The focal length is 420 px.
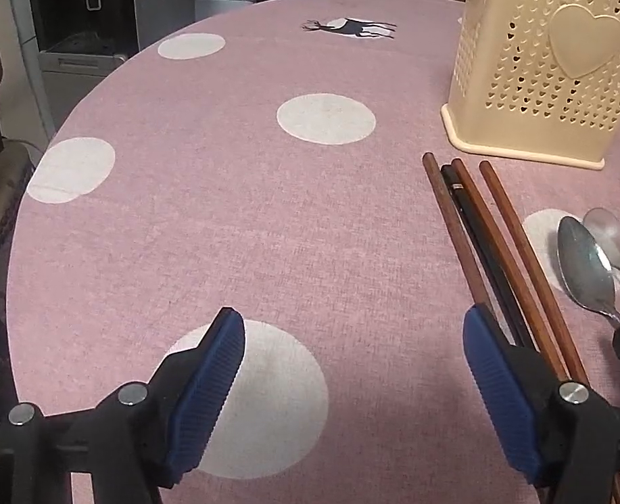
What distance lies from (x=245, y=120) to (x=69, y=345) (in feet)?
0.635

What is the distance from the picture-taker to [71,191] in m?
0.233

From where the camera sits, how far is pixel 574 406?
0.063 meters

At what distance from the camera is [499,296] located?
0.188 meters

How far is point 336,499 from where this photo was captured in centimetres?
13.2

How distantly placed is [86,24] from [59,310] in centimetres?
84.8

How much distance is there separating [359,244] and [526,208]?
0.112 m

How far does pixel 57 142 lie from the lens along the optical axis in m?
0.266

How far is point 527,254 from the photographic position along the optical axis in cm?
20.3

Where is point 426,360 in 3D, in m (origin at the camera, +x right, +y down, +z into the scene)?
(0.049, 0.047, 0.169)

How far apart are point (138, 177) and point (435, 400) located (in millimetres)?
208

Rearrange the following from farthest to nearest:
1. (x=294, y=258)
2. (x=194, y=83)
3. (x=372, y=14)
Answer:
(x=372, y=14) > (x=194, y=83) > (x=294, y=258)

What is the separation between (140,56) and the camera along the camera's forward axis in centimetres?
36.3

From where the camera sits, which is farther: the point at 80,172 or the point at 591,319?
the point at 80,172

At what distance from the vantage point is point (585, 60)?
7.78 inches

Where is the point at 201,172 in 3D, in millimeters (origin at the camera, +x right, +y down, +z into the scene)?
(-67, -48, 247)

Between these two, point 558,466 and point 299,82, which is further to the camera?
point 299,82

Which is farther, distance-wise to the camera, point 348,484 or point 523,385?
point 348,484

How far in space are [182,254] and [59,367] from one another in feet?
0.279

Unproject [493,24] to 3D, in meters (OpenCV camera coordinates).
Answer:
(0.104, -0.130, 0.196)

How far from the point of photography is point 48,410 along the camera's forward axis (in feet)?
0.474

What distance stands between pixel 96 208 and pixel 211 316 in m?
0.106

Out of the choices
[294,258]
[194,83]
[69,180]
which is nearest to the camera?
[294,258]
